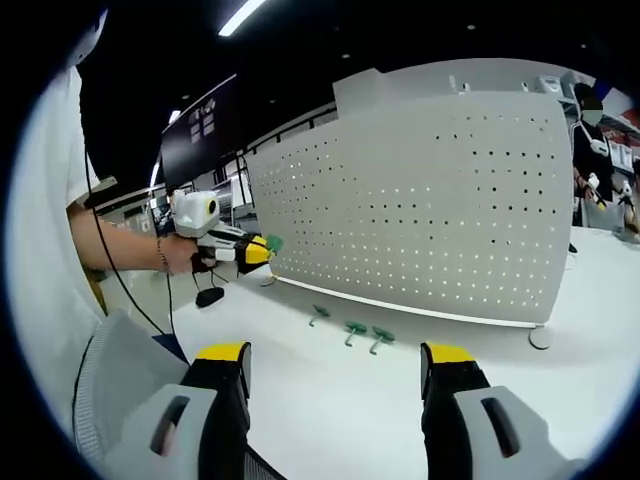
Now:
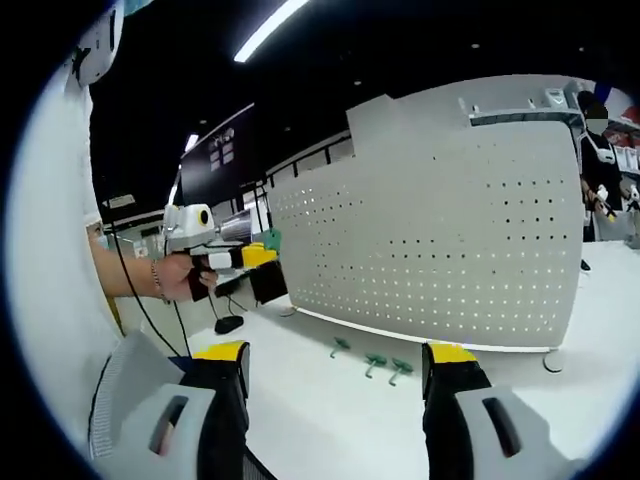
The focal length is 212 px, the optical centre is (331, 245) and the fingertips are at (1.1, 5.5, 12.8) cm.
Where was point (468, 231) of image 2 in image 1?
[452, 199]
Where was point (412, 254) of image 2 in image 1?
[393, 219]
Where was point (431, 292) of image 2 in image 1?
[412, 259]
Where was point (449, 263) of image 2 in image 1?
[431, 229]
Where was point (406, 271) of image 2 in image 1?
[387, 237]
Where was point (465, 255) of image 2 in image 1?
[448, 222]
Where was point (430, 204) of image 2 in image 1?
[413, 169]
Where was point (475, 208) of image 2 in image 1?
[460, 175]
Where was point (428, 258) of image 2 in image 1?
[410, 223]
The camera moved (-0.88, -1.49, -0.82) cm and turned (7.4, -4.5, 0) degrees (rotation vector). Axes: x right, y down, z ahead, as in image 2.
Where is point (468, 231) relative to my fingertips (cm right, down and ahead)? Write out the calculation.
Same point in image 1: (452, 199)
Lens distortion: too large to triangulate
Depth by eye ≈ 27.5 cm
Right of the camera ≈ 20.9 cm
Down from the camera ≈ -2.2 cm
From the fingertips = (right, down, depth) - fingertips = (20.9, -2.2, 27.5) - (1.1, 5.5, 12.8) = (19.8, -7.7, 14.7) cm
If I closed now, would that point be between the fingertips? no
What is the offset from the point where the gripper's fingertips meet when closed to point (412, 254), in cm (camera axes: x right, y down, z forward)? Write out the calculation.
Same point in image 1: (393, 219)
Lens distortion: small
Without the rotation = (393, 219) rotated by (-7.4, 4.5, 0) degrees = (411, 246)
Disparity in y = 246 - 254 = -8 px, too small to triangulate
Depth by eye ≈ 34.9 cm
Right of the camera ≈ 14.0 cm
Down from the camera ≈ 1.5 cm
From the fingertips = (right, down, depth) - fingertips = (14.0, 1.5, 34.9) - (1.1, 5.5, 12.8) = (12.9, -4.0, 22.1) cm
If I closed now, would that point be between the fingertips? no
